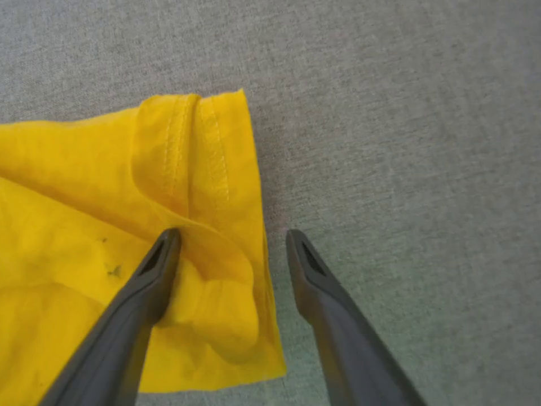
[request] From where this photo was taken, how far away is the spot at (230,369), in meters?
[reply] 0.099
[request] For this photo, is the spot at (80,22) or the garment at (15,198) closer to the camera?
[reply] garment at (15,198)
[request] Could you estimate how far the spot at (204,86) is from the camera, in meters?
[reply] 0.122
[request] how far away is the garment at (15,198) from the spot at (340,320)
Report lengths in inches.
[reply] 4.5
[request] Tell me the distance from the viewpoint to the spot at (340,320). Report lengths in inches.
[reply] 2.8
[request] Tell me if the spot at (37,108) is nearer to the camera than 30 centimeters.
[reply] Yes
